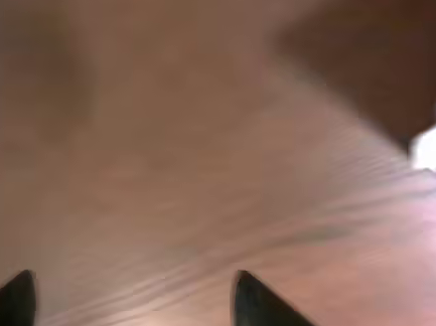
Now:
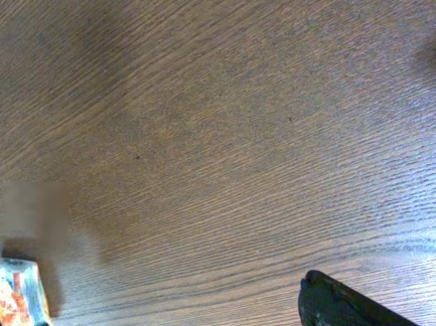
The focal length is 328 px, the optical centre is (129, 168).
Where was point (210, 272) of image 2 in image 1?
[127, 288]
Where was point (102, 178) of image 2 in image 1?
[2, 212]
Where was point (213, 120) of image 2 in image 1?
[87, 139]
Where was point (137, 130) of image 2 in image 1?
[19, 159]
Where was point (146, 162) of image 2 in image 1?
[37, 190]
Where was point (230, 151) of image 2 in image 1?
[110, 168]
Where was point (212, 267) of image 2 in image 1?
[127, 283]
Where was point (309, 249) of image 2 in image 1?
[210, 253]
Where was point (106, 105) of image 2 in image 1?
out of view
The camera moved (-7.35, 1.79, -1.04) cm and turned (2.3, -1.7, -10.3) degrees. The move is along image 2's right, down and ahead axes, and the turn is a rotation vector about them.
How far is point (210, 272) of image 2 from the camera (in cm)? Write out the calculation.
Same point in image 1: (127, 288)
Lens distortion: small
Without the rotation = (127, 288) rotated by (-2.3, 1.7, 10.3) degrees = (114, 302)
Parallax in x = 114 - 210 = -96 px
Pixels from centre = 114 - 129 = -15 px
Depth = (focal length × move right - pixels from centre × move ahead) / parallax = (328 × (-7.35) - (-15) × (-1.04)) / (-96) = (-2410.8 - 15.6) / (-96) = -2426.4 / (-96) = 25.3 cm
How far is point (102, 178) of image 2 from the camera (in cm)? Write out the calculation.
Same point in image 1: (2, 212)
Lens distortion: small
Without the rotation = (2, 212) rotated by (-2.3, 1.7, 10.3) degrees = (6, 202)
Parallax in x = 6 - 102 = -96 px
Pixels from centre = 6 - 129 = -123 px
Depth = (focal length × move right - pixels from centre × move ahead) / parallax = (328 × (-7.35) - (-123) × (-1.04)) / (-96) = (-2410.8 - 127.92) / (-96) = -2538.72 / (-96) = 26.4 cm
